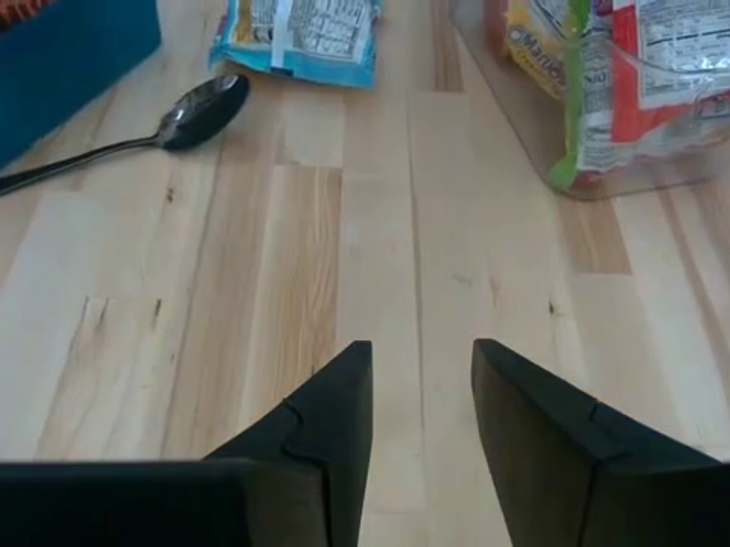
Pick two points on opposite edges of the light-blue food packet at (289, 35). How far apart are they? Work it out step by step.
Actual span: about 10.8 cm
Edges: (220, 29), (374, 44)
Span in pixels = sqrt((374 - 220)^2 + (44 - 29)^2) = 155 px
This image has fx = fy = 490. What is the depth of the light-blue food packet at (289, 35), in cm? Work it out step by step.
Distance = focal length * actual span / span in pixels = 490 * 10.8 / 155 = 34.1 cm
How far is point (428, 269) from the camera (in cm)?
28.6
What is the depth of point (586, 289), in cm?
28.9
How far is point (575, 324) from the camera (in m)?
0.277
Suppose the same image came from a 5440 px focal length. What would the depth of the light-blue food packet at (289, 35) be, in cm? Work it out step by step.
Distance = focal length * actual span / span in pixels = 5440 * 10.8 / 155 = 379.0 cm
